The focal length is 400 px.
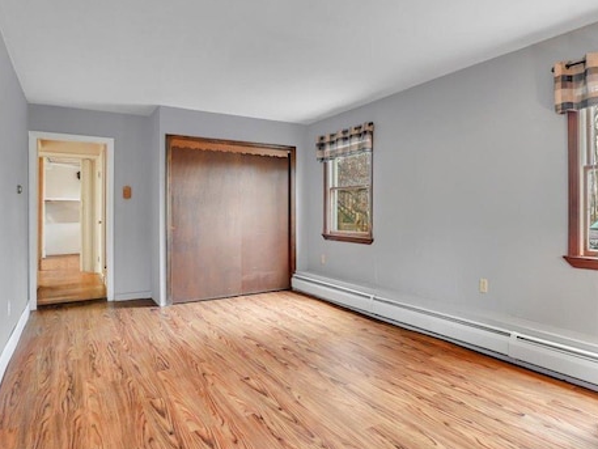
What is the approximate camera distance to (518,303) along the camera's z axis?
306cm

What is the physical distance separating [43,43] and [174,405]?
9.39 feet

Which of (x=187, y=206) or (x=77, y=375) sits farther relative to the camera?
(x=187, y=206)

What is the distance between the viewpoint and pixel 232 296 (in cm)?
554

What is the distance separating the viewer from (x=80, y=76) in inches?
158

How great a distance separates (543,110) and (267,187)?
12.1 ft

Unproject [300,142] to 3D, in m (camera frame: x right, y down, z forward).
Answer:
(0.04, -1.21, 5.99)

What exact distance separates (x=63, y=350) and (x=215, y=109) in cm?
311

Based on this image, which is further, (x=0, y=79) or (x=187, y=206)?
(x=187, y=206)

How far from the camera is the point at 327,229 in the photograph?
5.58m

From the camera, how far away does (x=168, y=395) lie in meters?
2.59

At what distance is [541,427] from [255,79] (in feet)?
11.8

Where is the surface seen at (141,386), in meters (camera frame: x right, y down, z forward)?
(-1.02, 1.07, 2.73)

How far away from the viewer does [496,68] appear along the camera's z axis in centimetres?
323

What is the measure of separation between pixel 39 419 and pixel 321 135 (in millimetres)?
4370

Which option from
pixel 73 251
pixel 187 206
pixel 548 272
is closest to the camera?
pixel 548 272

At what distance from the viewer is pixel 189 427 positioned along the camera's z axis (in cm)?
220

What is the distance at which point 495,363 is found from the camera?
2.95m

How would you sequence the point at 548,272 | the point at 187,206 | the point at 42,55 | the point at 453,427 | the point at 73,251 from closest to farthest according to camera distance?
the point at 453,427 → the point at 548,272 → the point at 42,55 → the point at 187,206 → the point at 73,251

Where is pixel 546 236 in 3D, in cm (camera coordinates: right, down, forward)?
(184, 9, 288)

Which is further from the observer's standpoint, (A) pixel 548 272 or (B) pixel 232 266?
(B) pixel 232 266

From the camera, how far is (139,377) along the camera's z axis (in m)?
2.89

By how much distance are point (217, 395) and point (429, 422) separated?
1290mm
